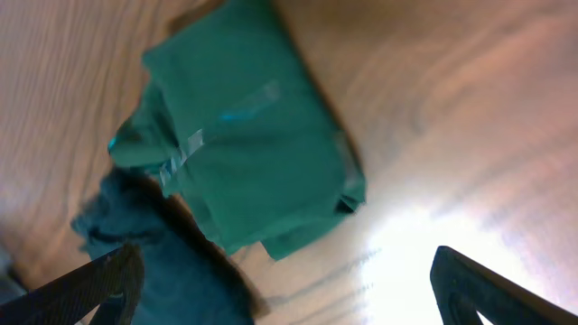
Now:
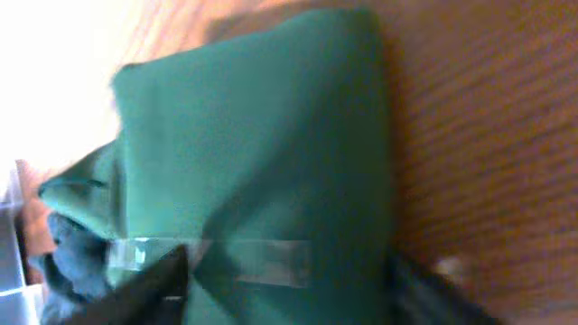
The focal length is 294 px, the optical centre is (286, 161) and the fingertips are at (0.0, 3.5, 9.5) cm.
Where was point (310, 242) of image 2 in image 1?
[276, 80]
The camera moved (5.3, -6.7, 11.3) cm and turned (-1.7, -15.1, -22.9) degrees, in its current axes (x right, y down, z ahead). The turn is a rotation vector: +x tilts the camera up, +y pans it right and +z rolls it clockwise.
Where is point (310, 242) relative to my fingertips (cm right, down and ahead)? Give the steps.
In image 1: (276, 80)
Lens distortion: small
Without the rotation = (276, 80) rotated by (1.7, 15.1, 22.9) degrees = (389, 86)
Parallax in y = 86 - 242 = -156 px
Pixels from centre = 86 - 161 = -75 px
Depth = (focal length × move down - pixels from centre × move ahead) / parallax = (294 × (-6.7) - (-75) × 11.3) / (-156) = (-1969.8 - (-847.5)) / (-156) = -1122.3 / (-156) = 7.2 cm
Right of the camera = (x - centre x) × depth / focal length = (310 - 286) × 7.2 / 294 = 0.6 cm
Down from the camera = (y - centre y) × depth / focal length = (242 - 161) × 7.2 / 294 = 2.0 cm
Offset = (right, down, depth) - fingertips = (0.6, 2.0, 7.2) - (0.0, 3.5, 9.5) = (0.6, -1.5, -2.3) cm
Is that point where the fingertips would close? no
